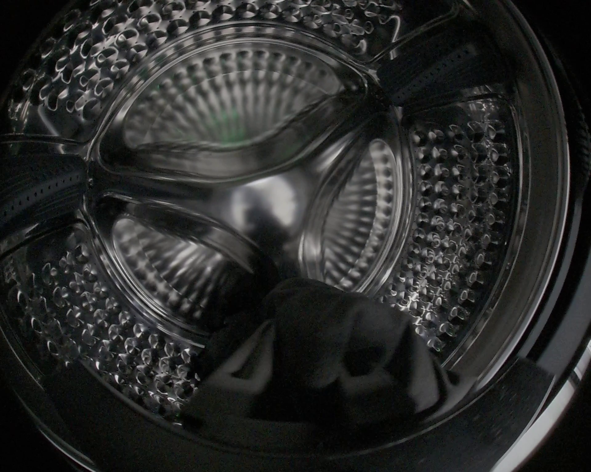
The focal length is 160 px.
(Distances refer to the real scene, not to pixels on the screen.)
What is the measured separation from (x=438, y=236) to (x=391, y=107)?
0.732ft

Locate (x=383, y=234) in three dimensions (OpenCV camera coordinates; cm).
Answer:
(16.4, -0.3, 27.6)

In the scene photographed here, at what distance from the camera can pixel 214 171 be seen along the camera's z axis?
14.4cm

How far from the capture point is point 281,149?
152 millimetres

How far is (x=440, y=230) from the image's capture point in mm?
201

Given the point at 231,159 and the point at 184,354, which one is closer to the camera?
the point at 231,159

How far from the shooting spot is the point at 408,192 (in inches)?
10.00

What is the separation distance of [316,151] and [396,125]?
17.7 centimetres

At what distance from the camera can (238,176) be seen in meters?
0.149

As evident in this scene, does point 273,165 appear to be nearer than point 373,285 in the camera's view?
Yes

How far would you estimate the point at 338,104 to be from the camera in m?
0.169

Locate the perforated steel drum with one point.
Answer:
[456, 185]

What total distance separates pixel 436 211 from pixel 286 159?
0.249 m

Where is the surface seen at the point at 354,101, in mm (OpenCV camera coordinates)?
(83, -188, 175)

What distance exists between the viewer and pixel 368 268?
281 mm

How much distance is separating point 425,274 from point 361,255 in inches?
4.57

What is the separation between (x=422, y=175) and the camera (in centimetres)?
22.0

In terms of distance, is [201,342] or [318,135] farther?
[201,342]
